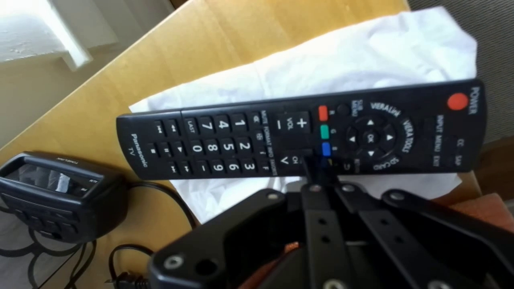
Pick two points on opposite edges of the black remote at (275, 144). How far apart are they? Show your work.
Real size ≈ 21.2 cm
Endpoints: (127, 160), (485, 123)
Size in the image = √((485 − 127)² + (160 − 123)²) = 360 px
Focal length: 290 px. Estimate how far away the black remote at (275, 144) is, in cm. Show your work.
Distance from the camera = focal length × real size / size in the image = 290 × 21.2 / 360 = 17.1 cm
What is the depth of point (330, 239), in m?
0.09
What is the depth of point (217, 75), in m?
0.19
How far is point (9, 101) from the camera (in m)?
0.46
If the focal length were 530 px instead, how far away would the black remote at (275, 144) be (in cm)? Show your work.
Distance from the camera = focal length × real size / size in the image = 530 × 21.2 / 360 = 31.2 cm
